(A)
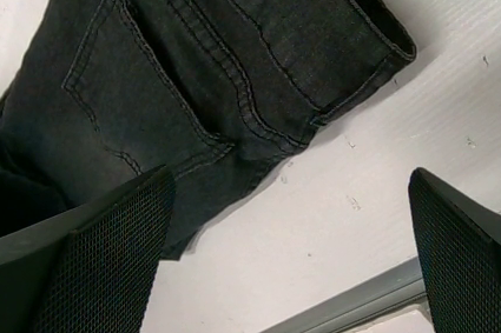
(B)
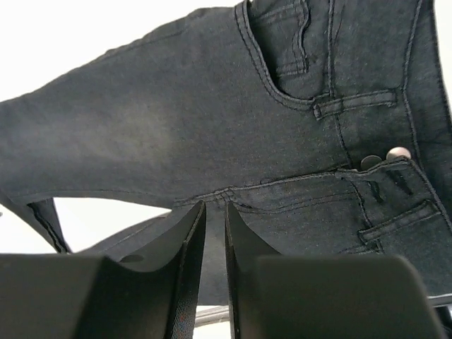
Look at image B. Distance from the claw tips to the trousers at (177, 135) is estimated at 180 mm.
